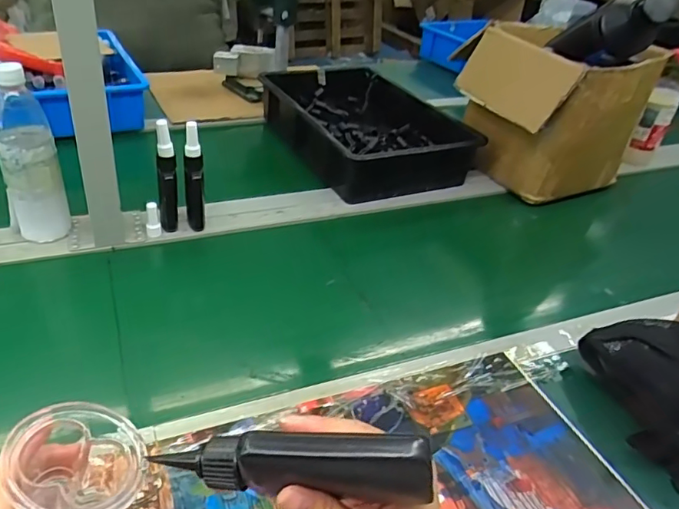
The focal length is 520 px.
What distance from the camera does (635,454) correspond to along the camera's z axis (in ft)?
1.702

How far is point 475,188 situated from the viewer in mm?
969

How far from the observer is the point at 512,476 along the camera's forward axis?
0.492m

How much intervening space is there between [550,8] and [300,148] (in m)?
0.897

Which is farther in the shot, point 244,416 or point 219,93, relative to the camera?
point 219,93

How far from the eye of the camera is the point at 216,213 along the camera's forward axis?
0.788 meters

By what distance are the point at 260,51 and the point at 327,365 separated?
28.92 inches

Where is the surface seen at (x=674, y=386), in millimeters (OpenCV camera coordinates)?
(318, 126, 533)

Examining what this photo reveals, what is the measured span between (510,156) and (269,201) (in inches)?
16.45

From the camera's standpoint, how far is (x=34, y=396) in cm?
79.7

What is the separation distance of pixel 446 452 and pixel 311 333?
0.711 metres

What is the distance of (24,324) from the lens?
29.23 inches

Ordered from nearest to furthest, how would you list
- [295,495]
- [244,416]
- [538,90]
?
[295,495], [244,416], [538,90]

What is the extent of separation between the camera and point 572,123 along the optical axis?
843mm

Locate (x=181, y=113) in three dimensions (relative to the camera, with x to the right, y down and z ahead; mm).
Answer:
(-343, -307, 1102)

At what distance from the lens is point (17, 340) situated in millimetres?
748

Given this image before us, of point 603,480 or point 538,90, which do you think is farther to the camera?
point 538,90

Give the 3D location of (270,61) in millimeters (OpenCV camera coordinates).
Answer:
(-155, -431, 1153)

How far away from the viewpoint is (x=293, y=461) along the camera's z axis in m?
0.243

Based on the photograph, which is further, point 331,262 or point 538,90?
point 331,262

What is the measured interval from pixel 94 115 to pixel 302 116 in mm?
387

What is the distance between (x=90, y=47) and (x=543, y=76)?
644 millimetres

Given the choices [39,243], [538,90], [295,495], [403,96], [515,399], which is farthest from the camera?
[403,96]
